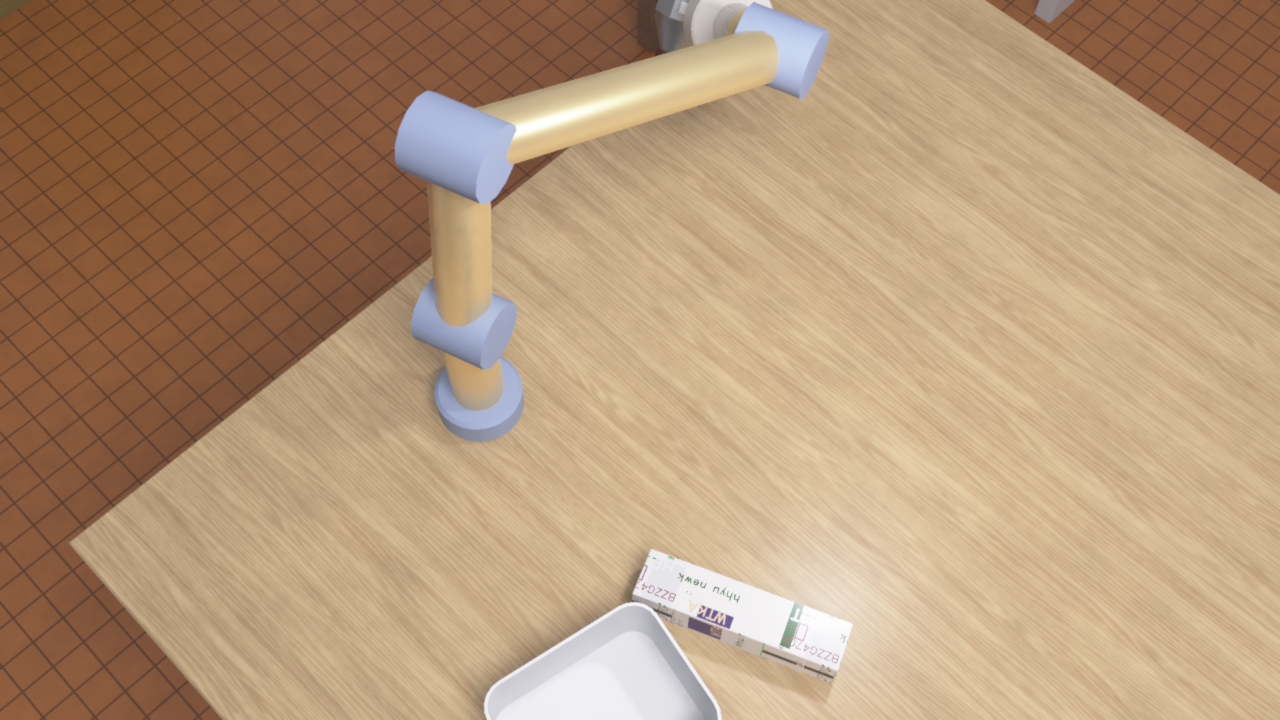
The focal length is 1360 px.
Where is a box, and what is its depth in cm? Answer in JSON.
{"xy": [743, 615], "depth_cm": 119.0}
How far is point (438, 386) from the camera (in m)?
1.30
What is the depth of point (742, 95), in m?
1.52
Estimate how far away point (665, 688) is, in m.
1.20
